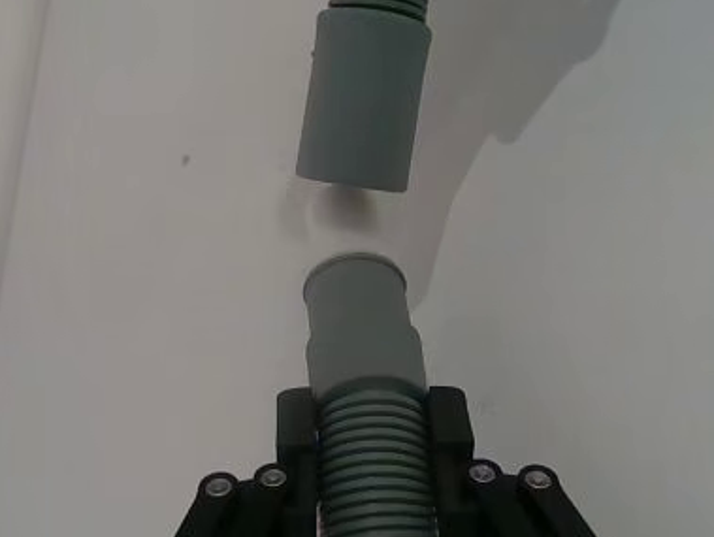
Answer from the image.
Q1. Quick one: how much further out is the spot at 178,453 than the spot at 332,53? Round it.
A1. 5 inches behind.

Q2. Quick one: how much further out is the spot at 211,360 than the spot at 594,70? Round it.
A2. 3 inches behind.

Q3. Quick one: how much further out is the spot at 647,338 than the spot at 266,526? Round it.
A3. 2 inches behind.

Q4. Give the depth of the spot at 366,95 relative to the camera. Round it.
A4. 7 inches or so.

